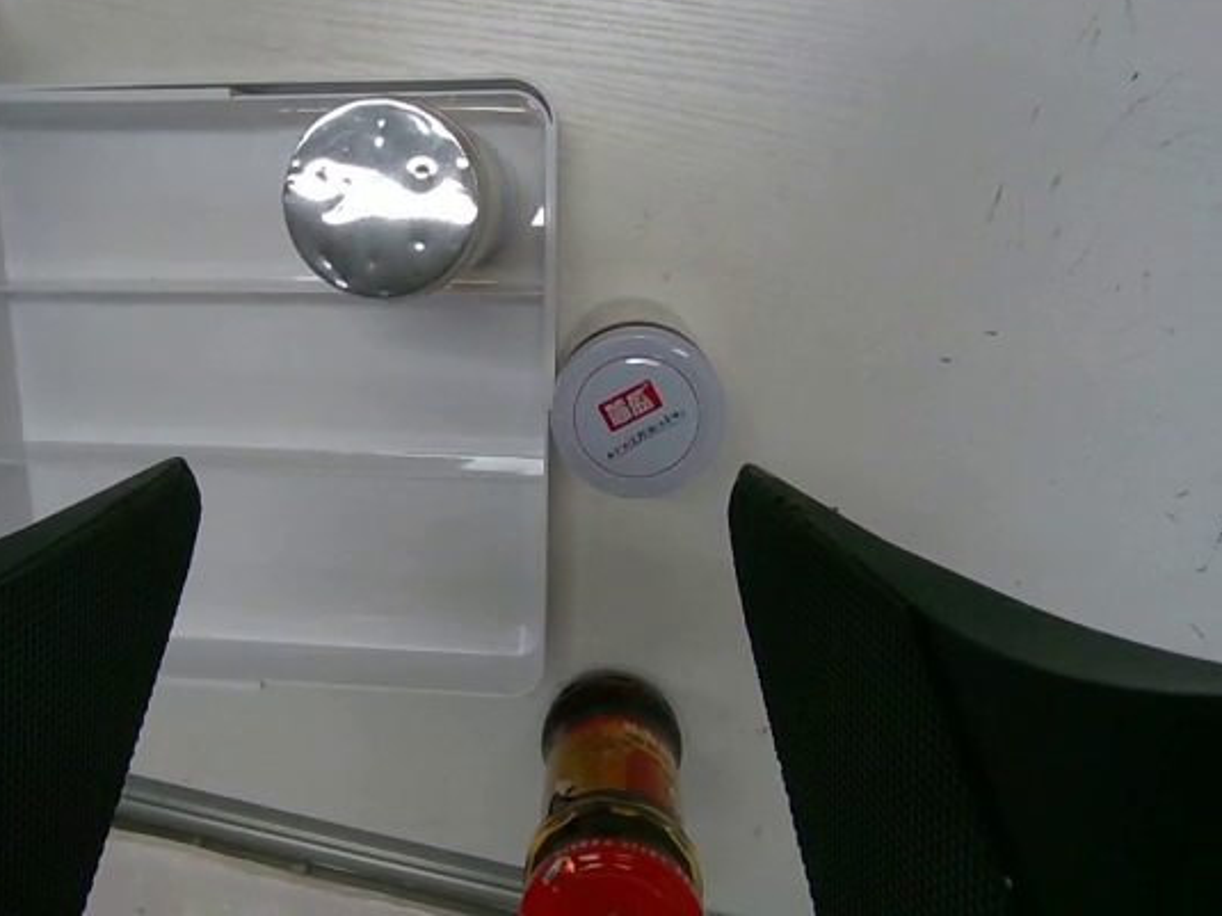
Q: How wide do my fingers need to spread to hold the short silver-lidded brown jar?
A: 58 mm
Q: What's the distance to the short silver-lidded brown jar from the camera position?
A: 252 mm
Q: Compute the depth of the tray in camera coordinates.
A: 425 mm
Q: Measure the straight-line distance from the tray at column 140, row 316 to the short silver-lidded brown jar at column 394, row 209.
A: 224 mm
